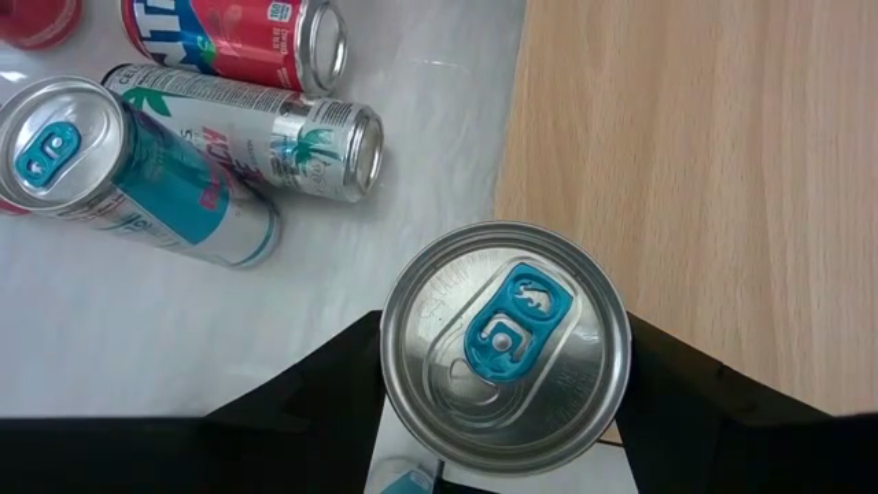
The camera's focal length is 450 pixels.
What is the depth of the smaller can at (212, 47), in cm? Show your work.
True size ≈ 12.4 cm
Opposite edges: (136, 47), (346, 47)
Size in the image = 346 - 136 = 210 px
Distance = focal length × true size / size in the image = 450 × 12.4 / 210 = 26.6 cm
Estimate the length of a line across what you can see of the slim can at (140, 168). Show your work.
True size ≈ 5.0 cm
Opposite edges: (122, 236), (153, 121)
Size in the image = √((153 - 122)² + (236 - 121)²) = 119 px
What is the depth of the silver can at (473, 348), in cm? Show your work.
True size ≈ 4.9 cm
Opposite edges: (382, 348), (630, 348)
Size in the image = 630 - 382 = 248 px
Distance = focal length × true size / size in the image = 450 × 4.9 / 248 = 8.9 cm
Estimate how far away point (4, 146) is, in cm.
15.7
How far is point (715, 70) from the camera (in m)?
0.247
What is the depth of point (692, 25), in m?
0.252
